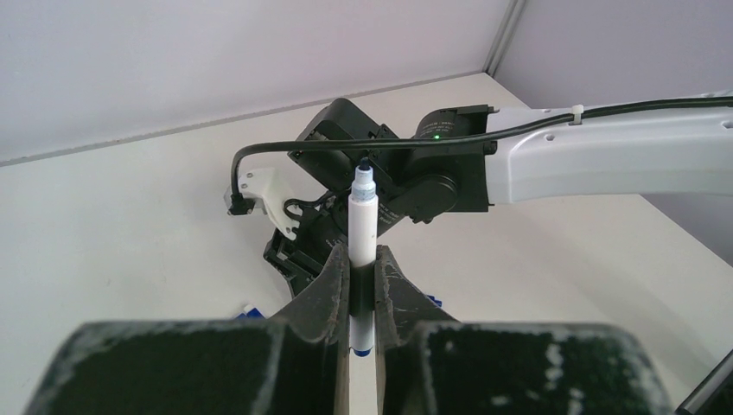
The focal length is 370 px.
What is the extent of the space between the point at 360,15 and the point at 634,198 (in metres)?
0.622

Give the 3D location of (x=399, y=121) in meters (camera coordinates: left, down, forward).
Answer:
(-0.064, -0.178, 0.753)

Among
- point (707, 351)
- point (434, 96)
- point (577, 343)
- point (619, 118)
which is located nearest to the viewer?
point (577, 343)

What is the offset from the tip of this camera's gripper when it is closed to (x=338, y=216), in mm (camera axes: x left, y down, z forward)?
(26, -11, 192)

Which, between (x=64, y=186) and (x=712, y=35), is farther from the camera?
(x=712, y=35)

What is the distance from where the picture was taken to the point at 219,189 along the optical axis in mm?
560

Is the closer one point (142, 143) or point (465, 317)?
point (465, 317)

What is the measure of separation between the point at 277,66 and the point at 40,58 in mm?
332

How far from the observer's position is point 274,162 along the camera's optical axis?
24.26 inches

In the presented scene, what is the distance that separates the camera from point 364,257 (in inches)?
4.73

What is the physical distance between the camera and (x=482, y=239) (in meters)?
0.576

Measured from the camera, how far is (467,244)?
1.854 feet

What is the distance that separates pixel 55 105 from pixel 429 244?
0.580 meters

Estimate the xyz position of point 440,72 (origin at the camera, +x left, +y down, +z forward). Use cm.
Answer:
(-17.7, -33.7, 91.0)

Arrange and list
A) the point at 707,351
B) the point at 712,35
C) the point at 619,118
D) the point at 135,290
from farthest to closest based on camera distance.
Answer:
the point at 712,35 > the point at 707,351 > the point at 135,290 > the point at 619,118

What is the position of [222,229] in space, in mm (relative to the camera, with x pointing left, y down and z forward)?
(203, 28, 515)

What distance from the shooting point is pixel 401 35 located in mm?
768

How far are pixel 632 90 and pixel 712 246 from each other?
32.9 cm

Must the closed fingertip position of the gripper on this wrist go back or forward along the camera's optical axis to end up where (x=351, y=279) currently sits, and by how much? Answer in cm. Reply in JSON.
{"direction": "back", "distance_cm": 4.6}

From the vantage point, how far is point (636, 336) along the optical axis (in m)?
0.504

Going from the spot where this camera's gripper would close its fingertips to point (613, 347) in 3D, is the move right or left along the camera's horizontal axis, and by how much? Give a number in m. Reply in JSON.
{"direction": "right", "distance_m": 0.024}

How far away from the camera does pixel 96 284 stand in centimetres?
43.8

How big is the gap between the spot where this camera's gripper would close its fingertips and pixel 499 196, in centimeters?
16.5

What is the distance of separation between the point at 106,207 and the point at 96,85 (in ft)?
0.616

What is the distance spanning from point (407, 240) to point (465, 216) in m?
0.117

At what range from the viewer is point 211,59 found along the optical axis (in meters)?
0.602

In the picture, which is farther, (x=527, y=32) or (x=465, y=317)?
(x=527, y=32)
